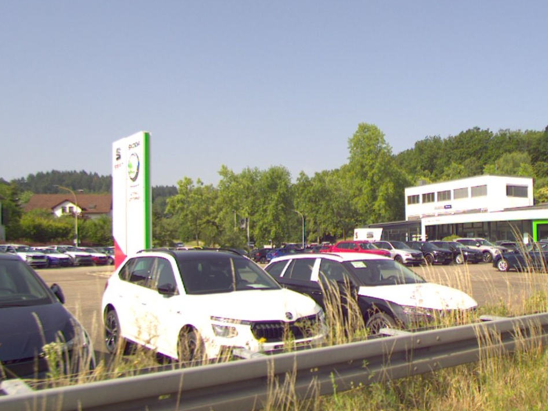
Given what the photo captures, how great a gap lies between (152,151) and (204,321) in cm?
1958

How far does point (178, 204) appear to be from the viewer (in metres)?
66.0

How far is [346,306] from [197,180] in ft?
200

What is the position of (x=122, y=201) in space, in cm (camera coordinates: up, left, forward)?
(16, 686, 2710)

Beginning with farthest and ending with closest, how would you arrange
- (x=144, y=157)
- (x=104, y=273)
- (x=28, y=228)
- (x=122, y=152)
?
(x=28, y=228), (x=122, y=152), (x=144, y=157), (x=104, y=273)

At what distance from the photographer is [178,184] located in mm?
69228

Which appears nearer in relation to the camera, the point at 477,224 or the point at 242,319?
the point at 242,319

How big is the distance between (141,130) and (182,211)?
4148 cm

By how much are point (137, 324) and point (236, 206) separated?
216ft

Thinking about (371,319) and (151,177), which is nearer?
(371,319)

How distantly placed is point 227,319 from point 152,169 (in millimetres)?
19504

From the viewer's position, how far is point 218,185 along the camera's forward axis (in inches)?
2927

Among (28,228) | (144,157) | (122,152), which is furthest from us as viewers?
(28,228)

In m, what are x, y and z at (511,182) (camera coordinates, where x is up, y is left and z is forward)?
(3.12, -33.02, 77.40)

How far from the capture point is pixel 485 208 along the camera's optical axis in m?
75.9

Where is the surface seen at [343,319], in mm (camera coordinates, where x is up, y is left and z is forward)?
(-1698, -1085, 8797)

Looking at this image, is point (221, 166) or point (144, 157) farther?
point (221, 166)

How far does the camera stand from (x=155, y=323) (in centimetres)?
764

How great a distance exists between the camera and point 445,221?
67651 millimetres

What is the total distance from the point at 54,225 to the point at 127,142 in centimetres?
4998

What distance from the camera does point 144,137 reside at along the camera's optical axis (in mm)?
25140

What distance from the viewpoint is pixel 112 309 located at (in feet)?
29.5

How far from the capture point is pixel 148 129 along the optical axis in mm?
25236
